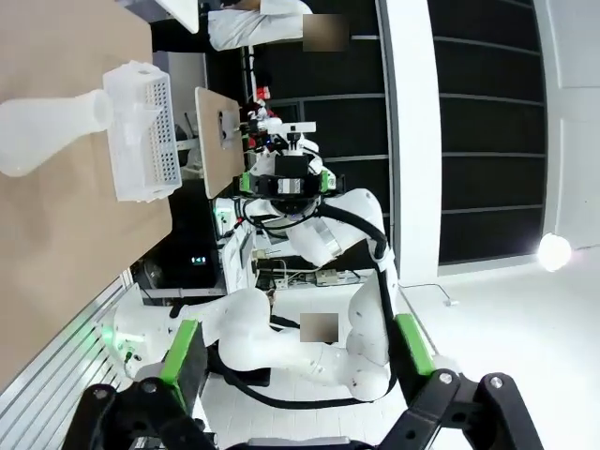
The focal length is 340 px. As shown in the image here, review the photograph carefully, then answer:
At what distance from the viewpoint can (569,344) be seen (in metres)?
2.58

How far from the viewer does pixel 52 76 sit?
1.276ft

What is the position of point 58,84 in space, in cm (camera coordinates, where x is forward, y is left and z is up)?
(40.9, 38.5, 23.6)

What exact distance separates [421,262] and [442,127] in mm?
1900

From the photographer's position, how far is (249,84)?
359.2 cm

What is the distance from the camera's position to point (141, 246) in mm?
708

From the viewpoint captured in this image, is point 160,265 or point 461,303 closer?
point 160,265

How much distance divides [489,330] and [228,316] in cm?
346.2

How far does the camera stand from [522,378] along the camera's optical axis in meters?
2.41

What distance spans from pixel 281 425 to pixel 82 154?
2406 millimetres

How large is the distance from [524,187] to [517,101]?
132.4 centimetres

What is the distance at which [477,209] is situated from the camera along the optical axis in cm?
452.4

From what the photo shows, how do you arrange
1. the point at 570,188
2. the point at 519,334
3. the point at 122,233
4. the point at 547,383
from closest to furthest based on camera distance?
the point at 122,233 < the point at 547,383 < the point at 519,334 < the point at 570,188

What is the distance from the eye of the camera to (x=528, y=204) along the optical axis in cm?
451.3

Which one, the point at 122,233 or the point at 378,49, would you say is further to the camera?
the point at 378,49

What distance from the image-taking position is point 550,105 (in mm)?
3956

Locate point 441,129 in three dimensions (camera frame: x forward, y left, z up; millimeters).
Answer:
(4193, -1937, 1387)
